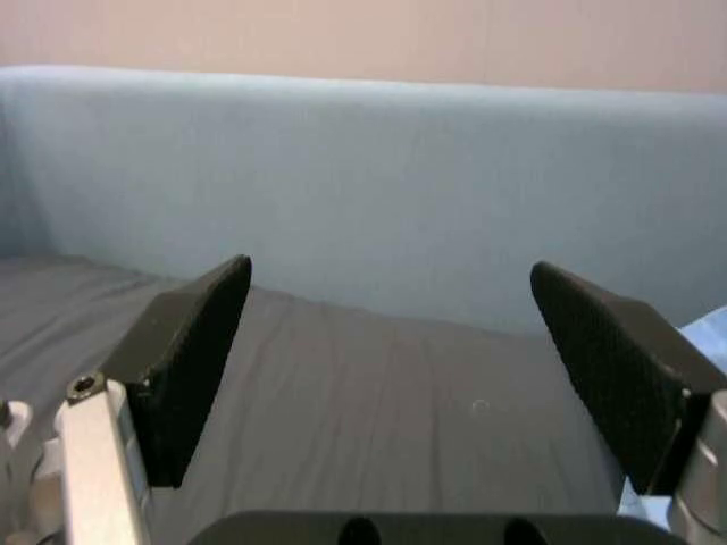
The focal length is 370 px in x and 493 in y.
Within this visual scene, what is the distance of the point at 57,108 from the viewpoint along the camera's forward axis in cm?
89.9

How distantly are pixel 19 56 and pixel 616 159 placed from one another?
4.968 ft

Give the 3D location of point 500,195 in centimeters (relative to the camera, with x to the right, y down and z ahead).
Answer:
(27.8, -11.9, 73.6)

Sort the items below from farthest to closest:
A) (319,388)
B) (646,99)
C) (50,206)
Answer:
1. (50,206)
2. (646,99)
3. (319,388)

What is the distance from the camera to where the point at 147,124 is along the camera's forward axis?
86.1 centimetres

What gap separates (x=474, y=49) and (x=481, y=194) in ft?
0.877

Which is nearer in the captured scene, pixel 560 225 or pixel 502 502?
pixel 502 502

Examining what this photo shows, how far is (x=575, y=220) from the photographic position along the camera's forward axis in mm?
716

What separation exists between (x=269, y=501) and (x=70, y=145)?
0.930 meters

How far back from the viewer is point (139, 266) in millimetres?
934

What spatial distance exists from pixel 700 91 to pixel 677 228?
0.829ft

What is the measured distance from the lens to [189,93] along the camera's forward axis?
2.721 ft

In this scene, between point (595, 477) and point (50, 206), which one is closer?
point (595, 477)

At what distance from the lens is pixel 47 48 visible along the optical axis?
1010 mm

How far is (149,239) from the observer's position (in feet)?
2.999

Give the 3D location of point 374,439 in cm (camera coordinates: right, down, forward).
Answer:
(1.5, 14.7, 43.7)

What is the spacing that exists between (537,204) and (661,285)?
262 millimetres

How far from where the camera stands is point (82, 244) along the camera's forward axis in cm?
95.8

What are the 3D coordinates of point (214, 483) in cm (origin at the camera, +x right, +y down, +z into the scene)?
(-15.6, 16.5, 38.7)

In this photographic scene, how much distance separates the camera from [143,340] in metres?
0.087

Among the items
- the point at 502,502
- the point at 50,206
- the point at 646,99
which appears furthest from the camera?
the point at 50,206

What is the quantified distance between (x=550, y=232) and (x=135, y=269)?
38.56 inches

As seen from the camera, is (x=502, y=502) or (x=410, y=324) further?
(x=410, y=324)
